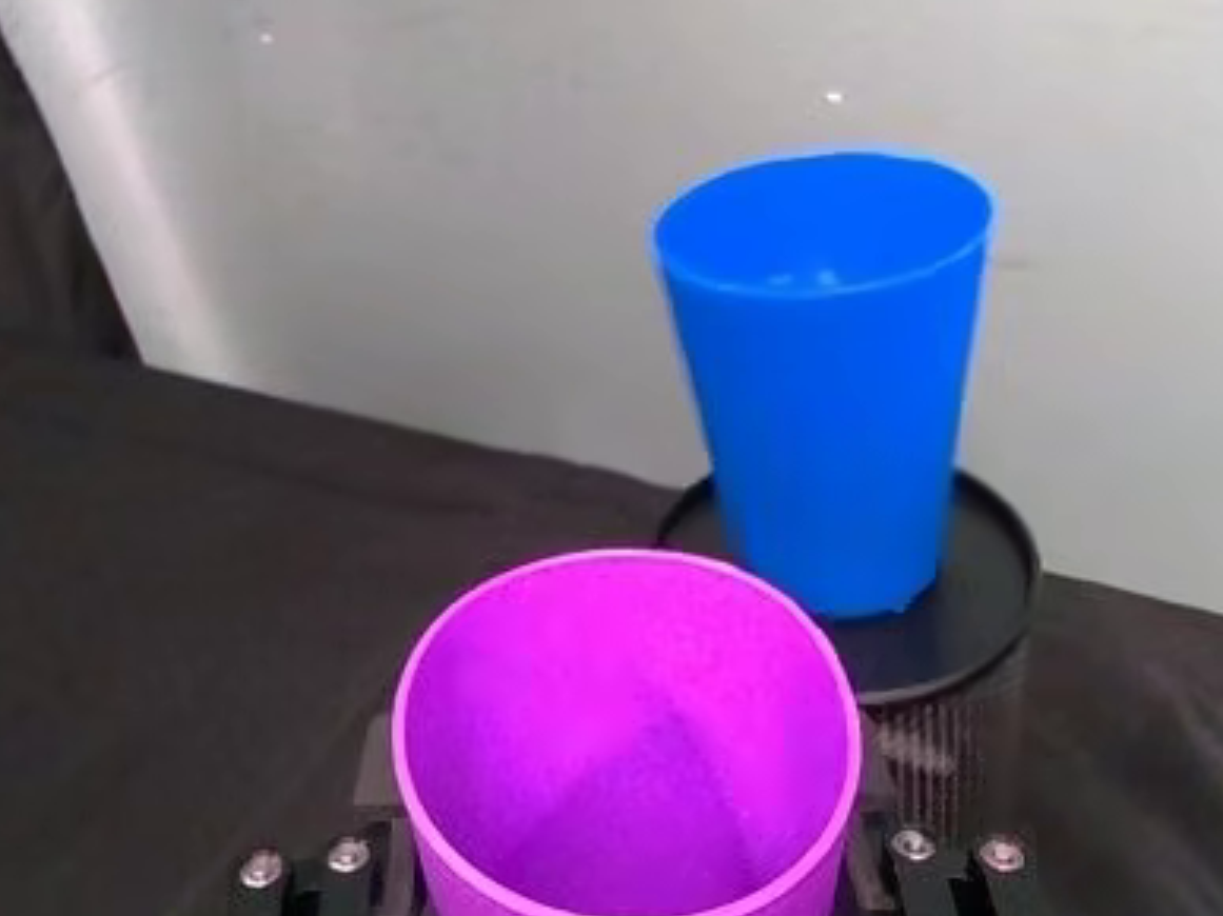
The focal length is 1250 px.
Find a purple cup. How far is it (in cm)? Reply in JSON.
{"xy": [627, 728], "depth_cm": 16.2}
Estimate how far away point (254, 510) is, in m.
0.489
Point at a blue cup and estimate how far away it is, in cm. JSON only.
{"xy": [816, 446], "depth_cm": 23.0}
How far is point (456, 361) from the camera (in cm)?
93.8
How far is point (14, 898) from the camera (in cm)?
34.7
